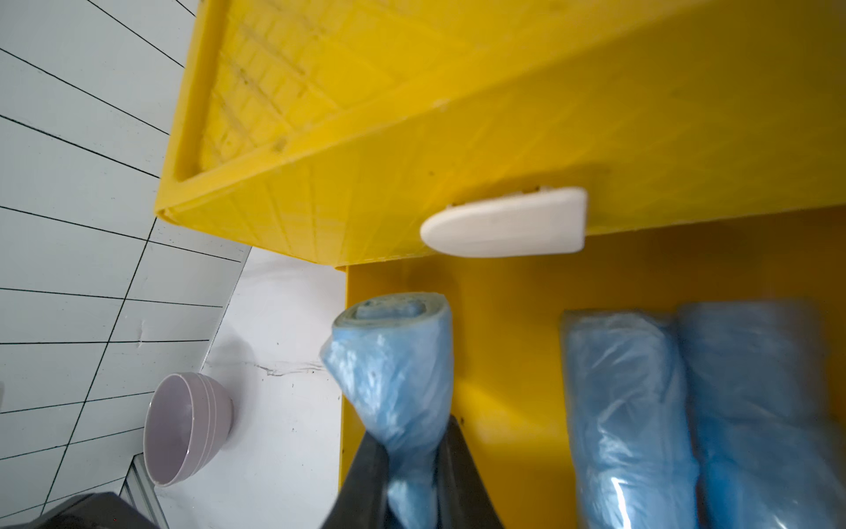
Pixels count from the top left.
In the photo, the light blue crinkly plastic roll located at (636,465) is found to the right of the gripper.
The side-to-side move that centers the gripper on the yellow plastic drawer located at (359,114) is 1.1 cm left.
The forward distance from the fingertips along the gripper's axis to the light blue crinkly plastic roll located at (636,465) is 0.7 cm.
In the wrist view, the vertical jog that puts the tool tip in line with the yellow plastic drawer located at (359,114) is 8.6 cm up.
